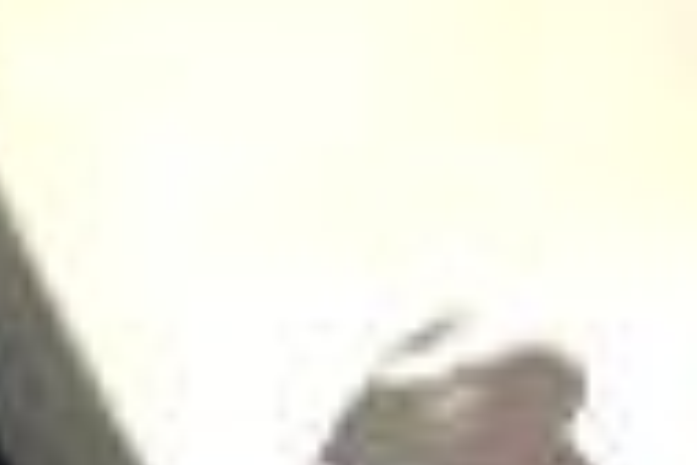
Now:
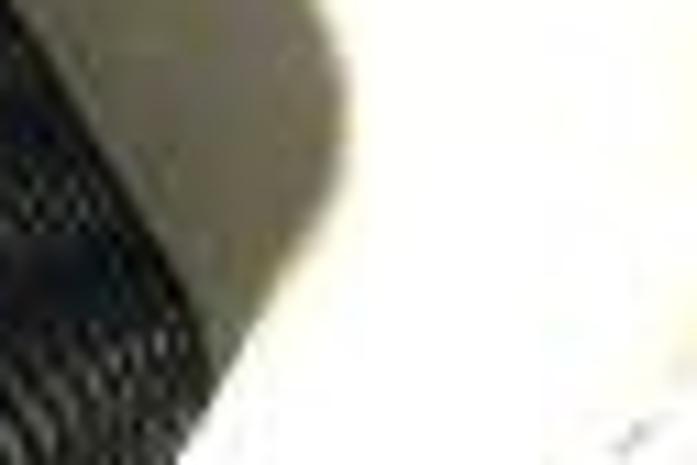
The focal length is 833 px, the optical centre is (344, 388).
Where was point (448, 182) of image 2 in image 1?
out of view
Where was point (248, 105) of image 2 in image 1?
out of view
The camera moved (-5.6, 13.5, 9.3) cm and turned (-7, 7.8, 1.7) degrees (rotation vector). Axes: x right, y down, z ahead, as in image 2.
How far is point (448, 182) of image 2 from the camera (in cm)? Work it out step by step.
Match in image 1: out of view, so can't triangulate
Estimated depth: about 16.8 cm
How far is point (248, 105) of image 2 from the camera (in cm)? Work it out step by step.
Match in image 1: out of view, so can't triangulate
Estimated depth: about 17.8 cm
